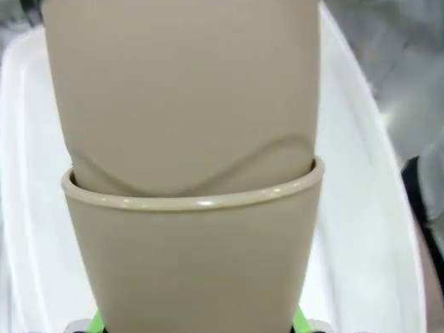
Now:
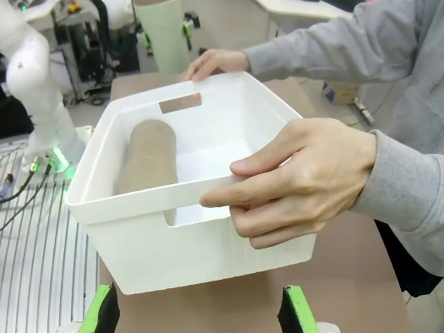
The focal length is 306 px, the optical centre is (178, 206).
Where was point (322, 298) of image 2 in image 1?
out of view
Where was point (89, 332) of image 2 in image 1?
on the gripper
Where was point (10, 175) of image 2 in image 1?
out of view
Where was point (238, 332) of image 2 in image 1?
out of view
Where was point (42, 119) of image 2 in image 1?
out of view
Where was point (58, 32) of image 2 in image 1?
out of view
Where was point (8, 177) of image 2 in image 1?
out of view
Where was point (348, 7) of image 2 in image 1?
out of view
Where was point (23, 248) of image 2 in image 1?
out of view
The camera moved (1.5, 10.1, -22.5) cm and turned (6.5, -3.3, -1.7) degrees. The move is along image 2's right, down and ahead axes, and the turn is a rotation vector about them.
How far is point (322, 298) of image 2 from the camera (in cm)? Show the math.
Same point in image 1: out of view, so can't triangulate
Depth ≈ 50.9 cm
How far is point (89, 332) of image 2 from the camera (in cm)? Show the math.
Same point in image 1: it moves with the camera, so can't triangulate
Depth ≈ 10.2 cm
